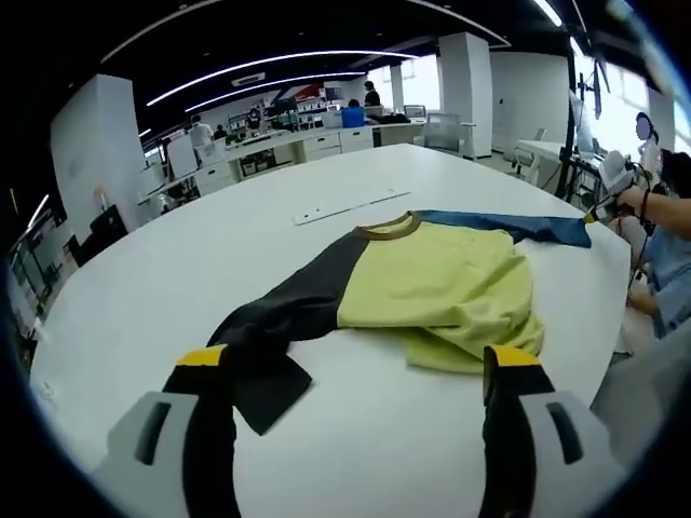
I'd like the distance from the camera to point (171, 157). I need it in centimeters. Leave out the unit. 151.1
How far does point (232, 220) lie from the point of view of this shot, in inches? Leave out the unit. 22.2
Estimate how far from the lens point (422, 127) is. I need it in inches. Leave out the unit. 105.1
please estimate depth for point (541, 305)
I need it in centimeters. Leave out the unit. 23.2
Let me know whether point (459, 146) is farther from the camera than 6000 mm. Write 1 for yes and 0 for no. 0
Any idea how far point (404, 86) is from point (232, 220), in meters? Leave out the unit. 6.186
